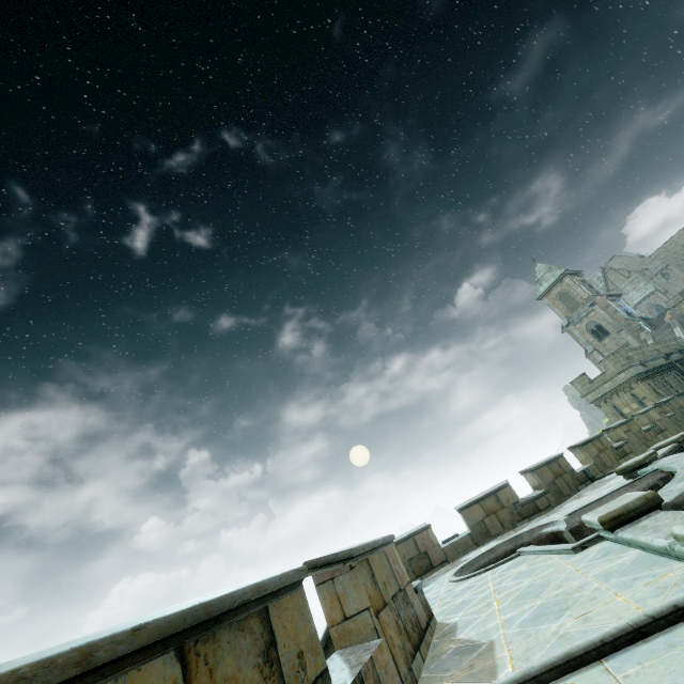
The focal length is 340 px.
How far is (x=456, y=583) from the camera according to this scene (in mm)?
8375

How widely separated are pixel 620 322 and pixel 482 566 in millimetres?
47700

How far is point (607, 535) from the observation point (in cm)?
520

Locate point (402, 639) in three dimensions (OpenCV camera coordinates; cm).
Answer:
(73, 360, 414)

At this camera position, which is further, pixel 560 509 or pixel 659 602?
pixel 560 509

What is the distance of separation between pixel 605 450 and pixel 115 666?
1996cm

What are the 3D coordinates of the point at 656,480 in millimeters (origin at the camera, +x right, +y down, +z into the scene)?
(7952, 3497, 8641)

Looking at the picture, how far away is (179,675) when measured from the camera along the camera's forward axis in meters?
1.63

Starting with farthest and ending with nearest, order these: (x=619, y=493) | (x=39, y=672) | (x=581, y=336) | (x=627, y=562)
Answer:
(x=581, y=336), (x=619, y=493), (x=627, y=562), (x=39, y=672)

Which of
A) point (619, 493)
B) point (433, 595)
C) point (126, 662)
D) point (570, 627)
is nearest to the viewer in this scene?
point (126, 662)

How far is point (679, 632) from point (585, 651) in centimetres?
64

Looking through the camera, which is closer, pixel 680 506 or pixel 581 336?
pixel 680 506

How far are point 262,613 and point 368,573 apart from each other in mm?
2404

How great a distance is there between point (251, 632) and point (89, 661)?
1122 mm

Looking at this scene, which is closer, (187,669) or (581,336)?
(187,669)

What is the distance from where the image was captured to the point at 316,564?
416 cm

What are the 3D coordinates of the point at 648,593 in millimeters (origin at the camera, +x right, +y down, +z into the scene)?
(2831, 2327, 3162)

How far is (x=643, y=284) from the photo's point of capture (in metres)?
65.4

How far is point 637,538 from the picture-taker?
4215 millimetres

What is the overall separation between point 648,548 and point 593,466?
44.0ft

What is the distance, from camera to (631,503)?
16.3ft

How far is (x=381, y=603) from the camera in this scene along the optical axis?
415cm

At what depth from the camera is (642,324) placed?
4322cm
